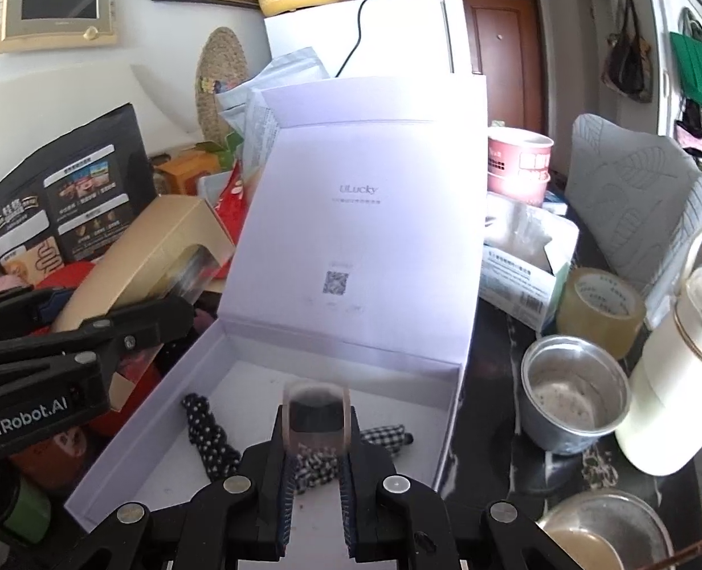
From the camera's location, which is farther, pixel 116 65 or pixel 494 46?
pixel 494 46

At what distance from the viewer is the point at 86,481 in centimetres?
16.7

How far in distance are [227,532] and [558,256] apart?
0.345m

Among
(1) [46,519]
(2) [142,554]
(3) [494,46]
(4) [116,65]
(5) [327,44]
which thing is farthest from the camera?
(3) [494,46]

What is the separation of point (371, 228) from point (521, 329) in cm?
19.4

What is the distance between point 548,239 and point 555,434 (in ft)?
0.622

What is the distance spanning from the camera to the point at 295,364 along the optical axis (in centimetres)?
30.2

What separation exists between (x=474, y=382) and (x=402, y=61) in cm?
77.5

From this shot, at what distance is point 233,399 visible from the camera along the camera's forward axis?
0.294 meters

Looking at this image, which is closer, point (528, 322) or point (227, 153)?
point (528, 322)

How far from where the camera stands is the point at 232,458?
22.3 centimetres

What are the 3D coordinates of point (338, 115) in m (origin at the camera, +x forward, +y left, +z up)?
(0.333, 0.009, 0.175)

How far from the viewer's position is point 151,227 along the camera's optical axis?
0.458 feet

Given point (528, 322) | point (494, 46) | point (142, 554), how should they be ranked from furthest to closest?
1. point (494, 46)
2. point (528, 322)
3. point (142, 554)

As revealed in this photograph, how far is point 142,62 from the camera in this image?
0.465 m

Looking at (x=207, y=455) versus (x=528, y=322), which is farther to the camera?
(x=528, y=322)

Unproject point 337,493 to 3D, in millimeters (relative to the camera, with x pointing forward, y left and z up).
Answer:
(215, 7, -145)

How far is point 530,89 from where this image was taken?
2.806m

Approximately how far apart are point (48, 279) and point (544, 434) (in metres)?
0.429

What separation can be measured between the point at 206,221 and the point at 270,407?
0.627ft

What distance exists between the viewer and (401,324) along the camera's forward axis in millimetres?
257

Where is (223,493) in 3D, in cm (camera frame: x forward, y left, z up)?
(6.5, 2.8, -4.7)

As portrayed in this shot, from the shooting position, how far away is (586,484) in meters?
0.191
